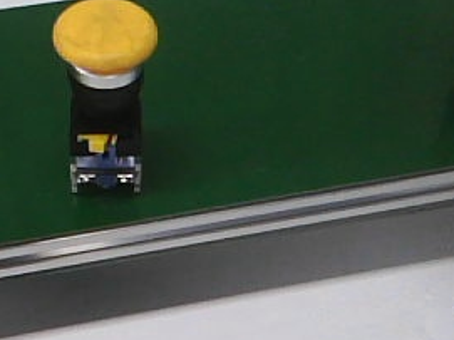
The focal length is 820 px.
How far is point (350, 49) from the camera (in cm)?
40.1
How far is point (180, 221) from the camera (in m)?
0.341
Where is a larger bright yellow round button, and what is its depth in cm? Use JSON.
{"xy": [106, 34], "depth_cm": 29.8}
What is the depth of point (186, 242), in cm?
35.0
